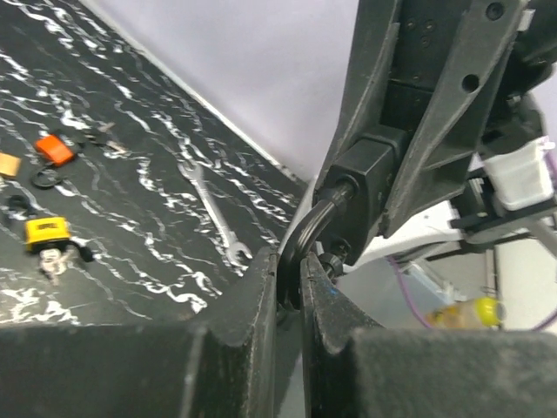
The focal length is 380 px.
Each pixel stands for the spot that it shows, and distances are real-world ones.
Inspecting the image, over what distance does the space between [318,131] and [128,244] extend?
451 millimetres

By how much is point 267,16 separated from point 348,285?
1.840ft

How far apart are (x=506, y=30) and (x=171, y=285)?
1.785 feet

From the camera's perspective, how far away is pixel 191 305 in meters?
0.595

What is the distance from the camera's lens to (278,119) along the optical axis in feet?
2.724

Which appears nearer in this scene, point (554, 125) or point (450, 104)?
point (450, 104)

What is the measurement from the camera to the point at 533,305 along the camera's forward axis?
2503 mm

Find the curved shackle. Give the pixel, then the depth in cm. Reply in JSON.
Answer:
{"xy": [308, 228], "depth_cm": 14.3}

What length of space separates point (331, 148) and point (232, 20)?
0.638m

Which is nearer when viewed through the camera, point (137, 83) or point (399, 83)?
point (399, 83)

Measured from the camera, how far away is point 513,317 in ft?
8.425

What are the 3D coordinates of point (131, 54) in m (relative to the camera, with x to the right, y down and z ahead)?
(-0.291, -0.308, 0.760)

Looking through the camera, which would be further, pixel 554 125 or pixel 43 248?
pixel 554 125

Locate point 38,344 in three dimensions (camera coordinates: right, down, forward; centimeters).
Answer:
(-2.1, 1.2, 3.3)

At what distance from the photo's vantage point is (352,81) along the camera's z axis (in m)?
0.193

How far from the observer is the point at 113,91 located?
693 mm

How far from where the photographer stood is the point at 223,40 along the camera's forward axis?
753 mm

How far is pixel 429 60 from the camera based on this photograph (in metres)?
0.198
